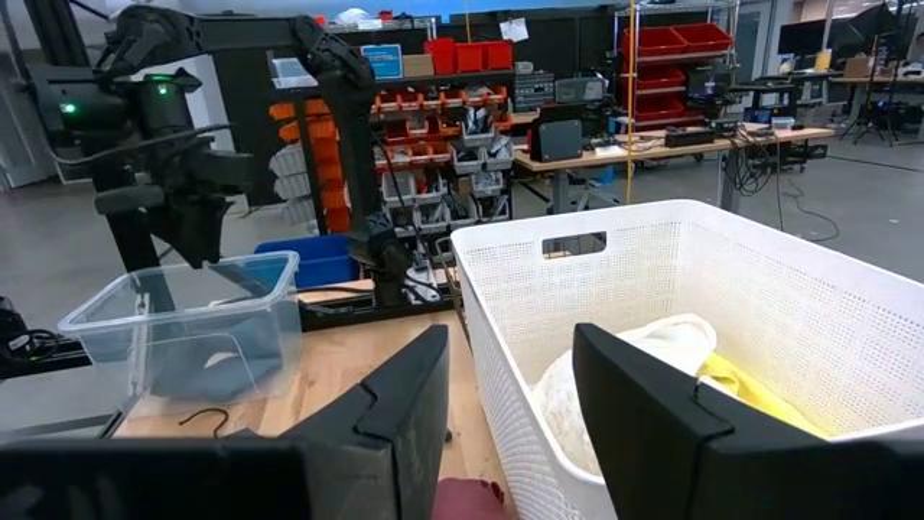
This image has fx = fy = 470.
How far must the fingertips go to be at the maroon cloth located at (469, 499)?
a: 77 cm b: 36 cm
b
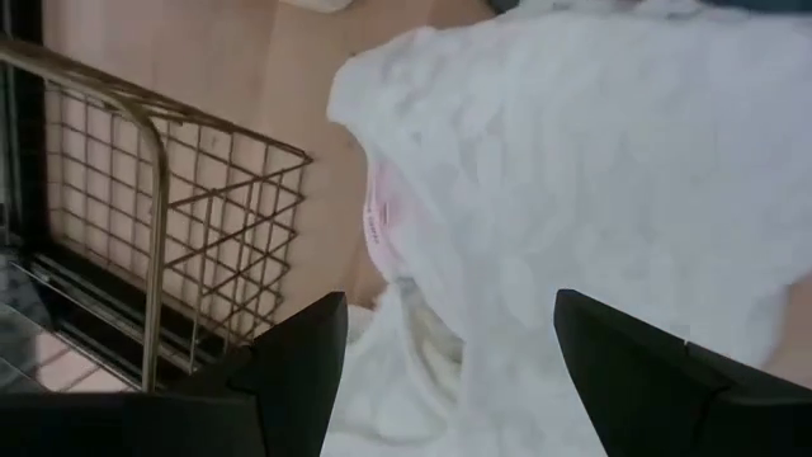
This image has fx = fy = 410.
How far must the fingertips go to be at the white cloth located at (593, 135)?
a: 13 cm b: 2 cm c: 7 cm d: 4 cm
a
